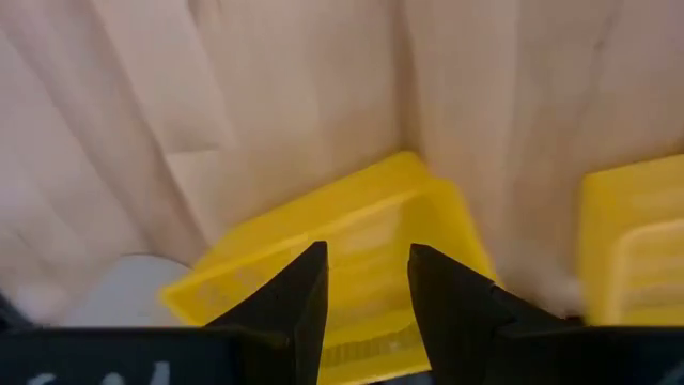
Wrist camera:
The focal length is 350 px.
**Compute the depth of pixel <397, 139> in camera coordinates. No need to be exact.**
18cm

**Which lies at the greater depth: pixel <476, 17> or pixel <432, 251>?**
pixel <476, 17>

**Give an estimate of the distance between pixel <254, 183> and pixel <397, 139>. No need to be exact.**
8cm

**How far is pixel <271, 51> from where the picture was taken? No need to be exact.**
16cm

